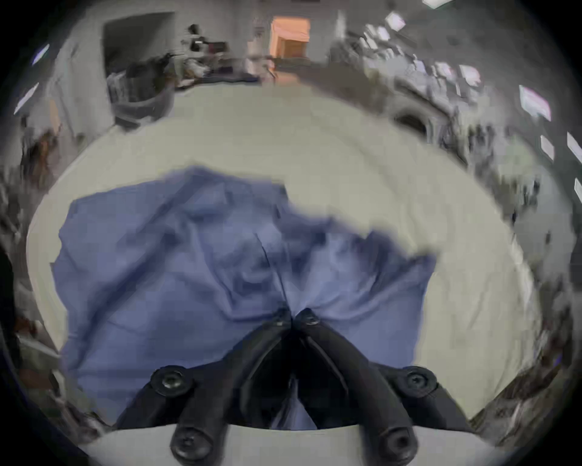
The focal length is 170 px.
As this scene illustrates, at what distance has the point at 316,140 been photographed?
317 mm

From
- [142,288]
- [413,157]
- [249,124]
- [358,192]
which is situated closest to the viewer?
[142,288]

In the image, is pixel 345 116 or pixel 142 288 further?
pixel 345 116

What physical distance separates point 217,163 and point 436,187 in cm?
57.3

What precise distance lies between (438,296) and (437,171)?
0.567 meters

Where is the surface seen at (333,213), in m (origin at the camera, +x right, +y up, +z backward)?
(0.055, 0.026, -0.219)

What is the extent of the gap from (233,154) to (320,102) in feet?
1.772

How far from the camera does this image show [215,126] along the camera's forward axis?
0.901 ft

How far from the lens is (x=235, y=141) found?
0.256 metres

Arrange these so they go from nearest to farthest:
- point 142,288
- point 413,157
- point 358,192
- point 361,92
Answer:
point 142,288 < point 358,192 < point 413,157 < point 361,92

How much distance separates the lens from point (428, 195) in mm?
334

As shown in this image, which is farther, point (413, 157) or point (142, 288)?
point (413, 157)

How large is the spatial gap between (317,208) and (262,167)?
3.85 inches

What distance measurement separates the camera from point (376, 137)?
0.447 m

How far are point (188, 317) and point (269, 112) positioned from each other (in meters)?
0.440

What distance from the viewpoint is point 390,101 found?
3.010 ft

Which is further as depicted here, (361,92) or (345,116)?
(361,92)

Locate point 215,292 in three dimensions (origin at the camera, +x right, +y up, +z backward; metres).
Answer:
(-0.060, -0.047, -0.124)

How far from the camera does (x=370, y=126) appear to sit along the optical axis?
1.671ft

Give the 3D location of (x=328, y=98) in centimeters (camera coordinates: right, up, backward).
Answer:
(17.7, 65.2, -65.3)

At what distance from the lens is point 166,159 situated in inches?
8.05

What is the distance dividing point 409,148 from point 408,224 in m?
0.494

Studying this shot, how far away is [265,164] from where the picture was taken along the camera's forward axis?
0.781 feet
